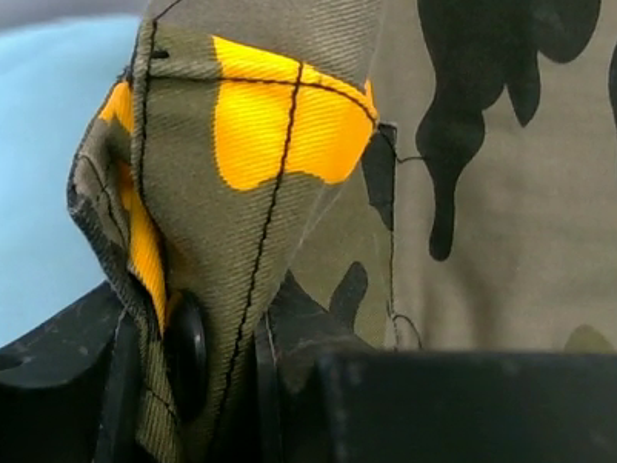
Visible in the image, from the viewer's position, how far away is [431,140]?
0.806ft

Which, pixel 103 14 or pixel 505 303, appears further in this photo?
pixel 103 14

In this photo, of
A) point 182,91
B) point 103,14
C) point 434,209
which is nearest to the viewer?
point 182,91

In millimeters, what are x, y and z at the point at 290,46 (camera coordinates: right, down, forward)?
(-3, -28, 91)

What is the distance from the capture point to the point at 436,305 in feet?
0.81

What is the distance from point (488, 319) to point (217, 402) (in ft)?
0.59

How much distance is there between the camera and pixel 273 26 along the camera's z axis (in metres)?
0.09

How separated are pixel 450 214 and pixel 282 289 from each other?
6.06 inches

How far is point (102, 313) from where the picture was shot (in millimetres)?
93

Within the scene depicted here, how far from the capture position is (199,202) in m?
0.09

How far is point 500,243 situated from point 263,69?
0.18m

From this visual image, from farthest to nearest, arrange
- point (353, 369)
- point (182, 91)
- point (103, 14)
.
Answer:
point (103, 14), point (182, 91), point (353, 369)

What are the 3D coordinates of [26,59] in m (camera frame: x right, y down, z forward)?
(-0.176, -0.107, 0.353)

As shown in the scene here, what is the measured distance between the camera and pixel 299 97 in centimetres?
8.9

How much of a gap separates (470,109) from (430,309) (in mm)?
81

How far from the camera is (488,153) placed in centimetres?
24.8

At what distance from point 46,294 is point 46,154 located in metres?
0.09

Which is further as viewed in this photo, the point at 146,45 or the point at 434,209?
the point at 434,209

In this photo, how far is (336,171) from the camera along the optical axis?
0.10m

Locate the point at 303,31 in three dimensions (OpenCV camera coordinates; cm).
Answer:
(-0.1, -3.1, 9.2)

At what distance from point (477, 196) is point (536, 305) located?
0.157ft

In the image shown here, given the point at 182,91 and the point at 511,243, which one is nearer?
the point at 182,91

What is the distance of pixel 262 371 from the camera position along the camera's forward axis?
0.270ft
